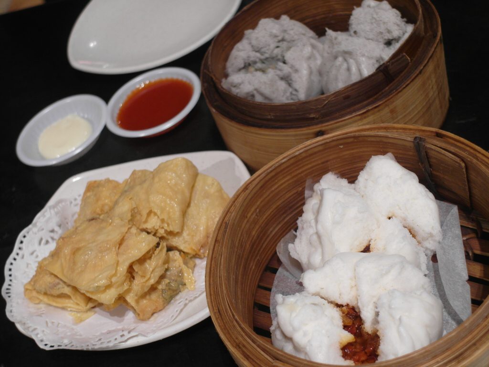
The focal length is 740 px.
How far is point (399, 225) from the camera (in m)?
0.35
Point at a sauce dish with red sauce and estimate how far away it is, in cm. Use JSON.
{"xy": [154, 102], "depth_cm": 56.1}
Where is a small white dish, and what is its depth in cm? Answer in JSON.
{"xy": [145, 79], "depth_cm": 57.7}
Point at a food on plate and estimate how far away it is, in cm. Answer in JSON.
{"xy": [131, 242], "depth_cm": 41.0}
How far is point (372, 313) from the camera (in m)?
0.33
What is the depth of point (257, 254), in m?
0.38
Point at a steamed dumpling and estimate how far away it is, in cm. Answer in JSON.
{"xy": [275, 63], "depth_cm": 46.5}
